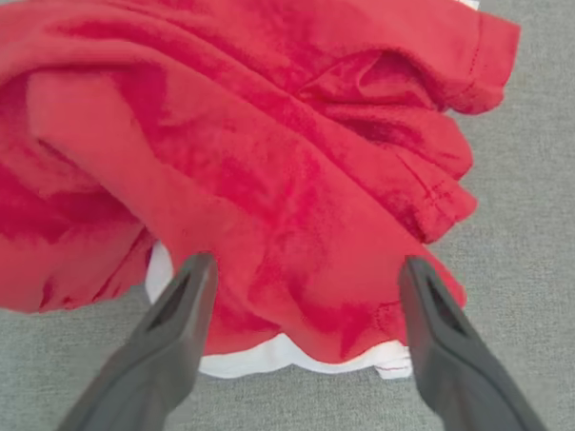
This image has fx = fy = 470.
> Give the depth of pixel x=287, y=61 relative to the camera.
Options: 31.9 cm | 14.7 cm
14.7 cm
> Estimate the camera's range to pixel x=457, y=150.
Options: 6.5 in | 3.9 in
6.5 in
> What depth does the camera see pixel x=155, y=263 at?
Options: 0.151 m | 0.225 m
0.151 m
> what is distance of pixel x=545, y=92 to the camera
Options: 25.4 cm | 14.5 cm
25.4 cm
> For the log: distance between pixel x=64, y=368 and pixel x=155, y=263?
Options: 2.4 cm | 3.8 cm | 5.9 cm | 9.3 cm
9.3 cm
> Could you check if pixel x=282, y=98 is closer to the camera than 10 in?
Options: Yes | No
Yes
